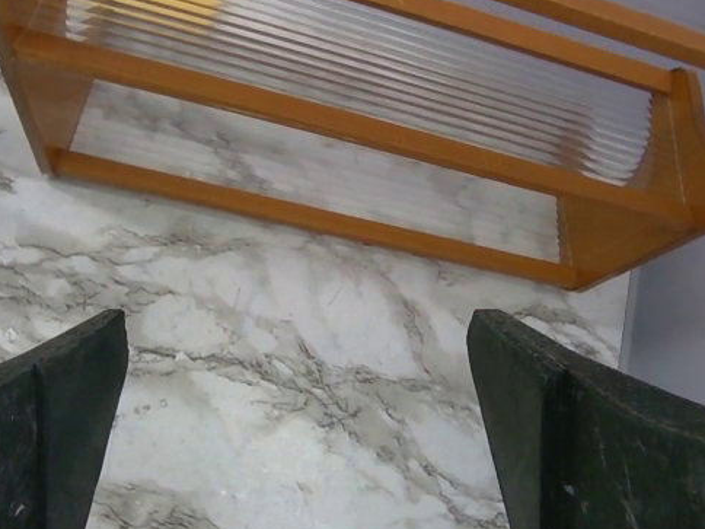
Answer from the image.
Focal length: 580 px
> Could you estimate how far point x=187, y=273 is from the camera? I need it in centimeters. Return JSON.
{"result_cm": 46.2}
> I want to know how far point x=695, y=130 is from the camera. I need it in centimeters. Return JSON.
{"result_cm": 44.2}
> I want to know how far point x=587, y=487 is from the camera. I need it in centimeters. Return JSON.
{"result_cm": 8.9}
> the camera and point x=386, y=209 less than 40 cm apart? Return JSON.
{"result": false}
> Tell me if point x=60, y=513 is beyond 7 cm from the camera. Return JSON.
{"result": true}
